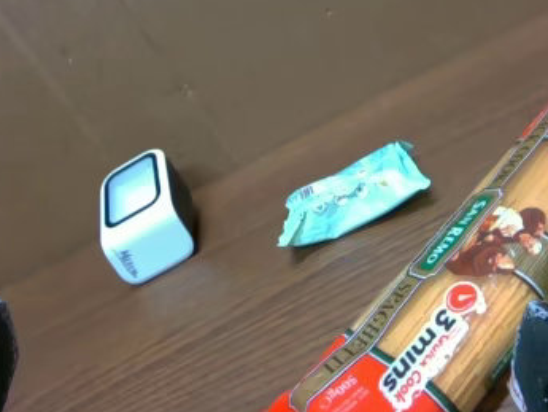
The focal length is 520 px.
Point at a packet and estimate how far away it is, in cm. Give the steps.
Location: (337, 204)
Edge pixels: (283, 230), (415, 164)
Apparent size = √((415 - 283)² + (230 - 164)²) = 148 px
True size ≈ 12.5 cm
Distance = focal length × true size / apparent size = 520 × 12.5 / 148 = 43.9 cm
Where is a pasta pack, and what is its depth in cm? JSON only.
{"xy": [404, 373], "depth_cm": 25.5}
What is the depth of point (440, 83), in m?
0.566
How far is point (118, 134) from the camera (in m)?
0.676
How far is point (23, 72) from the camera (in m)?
0.647
